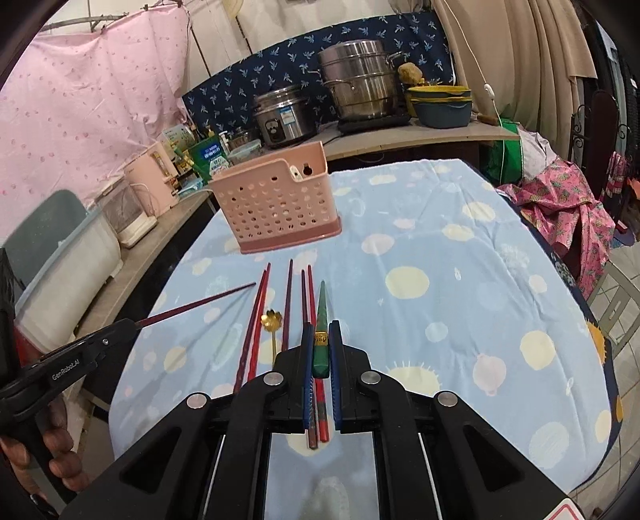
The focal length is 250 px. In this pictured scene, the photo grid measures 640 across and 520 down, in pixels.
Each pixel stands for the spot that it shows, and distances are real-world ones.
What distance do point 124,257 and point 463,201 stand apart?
87.1 centimetres

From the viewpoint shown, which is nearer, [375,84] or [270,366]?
[270,366]

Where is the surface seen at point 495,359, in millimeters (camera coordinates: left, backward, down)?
(-166, -183, 86)

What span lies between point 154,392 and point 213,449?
0.309 m

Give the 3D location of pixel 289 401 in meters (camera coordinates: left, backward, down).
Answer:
(0.010, -0.067, 0.040)

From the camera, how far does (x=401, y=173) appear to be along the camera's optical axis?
51.3 centimetres

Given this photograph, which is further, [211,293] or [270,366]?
[211,293]

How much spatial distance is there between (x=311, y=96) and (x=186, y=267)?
1.064 meters

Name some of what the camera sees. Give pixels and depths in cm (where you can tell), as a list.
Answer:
- green chopstick (321, 309)
- gold spoon (271, 319): 29.3 cm
- counter (440, 280): 27.1 cm

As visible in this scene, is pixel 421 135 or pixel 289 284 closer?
pixel 289 284

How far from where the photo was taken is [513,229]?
0.290 meters

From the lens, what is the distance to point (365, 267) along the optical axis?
0.322 metres

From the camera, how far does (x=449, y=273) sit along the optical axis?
10.81 inches

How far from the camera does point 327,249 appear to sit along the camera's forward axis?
1.224 feet

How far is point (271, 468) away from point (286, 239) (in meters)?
0.330

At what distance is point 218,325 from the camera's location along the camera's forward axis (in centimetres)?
32.1

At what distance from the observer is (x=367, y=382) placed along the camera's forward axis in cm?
7.0

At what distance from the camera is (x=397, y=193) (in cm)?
45.0
